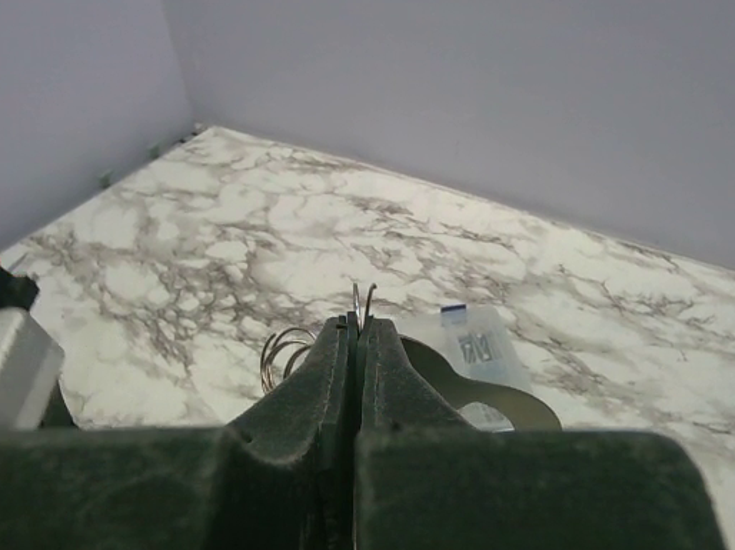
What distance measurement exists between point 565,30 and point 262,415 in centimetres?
61.5

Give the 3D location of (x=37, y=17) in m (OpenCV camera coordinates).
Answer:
(-0.436, -0.341, 0.741)

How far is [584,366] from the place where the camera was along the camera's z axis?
0.548 m

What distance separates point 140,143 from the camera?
938mm

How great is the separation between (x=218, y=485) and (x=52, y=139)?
3.004 ft

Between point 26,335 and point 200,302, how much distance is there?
1.584 feet

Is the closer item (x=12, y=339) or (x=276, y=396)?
(x=276, y=396)

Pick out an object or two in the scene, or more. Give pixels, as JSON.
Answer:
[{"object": "thin silvery wire keyring", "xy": [275, 345]}]

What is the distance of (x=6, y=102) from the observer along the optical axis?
74.4 cm

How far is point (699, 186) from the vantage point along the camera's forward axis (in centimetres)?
60.4

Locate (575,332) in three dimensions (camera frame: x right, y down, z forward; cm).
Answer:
(21.8, 6.0, 58.0)

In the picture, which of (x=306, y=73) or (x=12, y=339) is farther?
(x=306, y=73)

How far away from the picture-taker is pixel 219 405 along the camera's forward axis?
21.40 inches

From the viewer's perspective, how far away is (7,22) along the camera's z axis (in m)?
0.713

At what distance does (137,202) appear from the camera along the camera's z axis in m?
0.810

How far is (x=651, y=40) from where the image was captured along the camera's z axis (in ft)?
1.778

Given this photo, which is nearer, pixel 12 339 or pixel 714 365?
pixel 12 339

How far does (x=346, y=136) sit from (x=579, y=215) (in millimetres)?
360
